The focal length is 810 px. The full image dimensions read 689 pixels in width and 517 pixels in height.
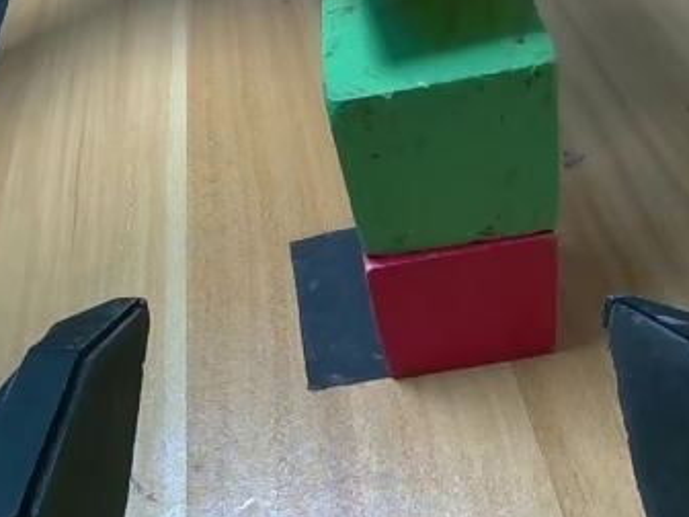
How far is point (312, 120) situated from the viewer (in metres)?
0.263

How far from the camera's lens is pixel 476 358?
0.181 m

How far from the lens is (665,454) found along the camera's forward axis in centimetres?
10.3

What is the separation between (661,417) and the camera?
0.341 feet

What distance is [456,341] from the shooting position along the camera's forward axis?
176 mm

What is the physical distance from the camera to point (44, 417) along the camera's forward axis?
87mm
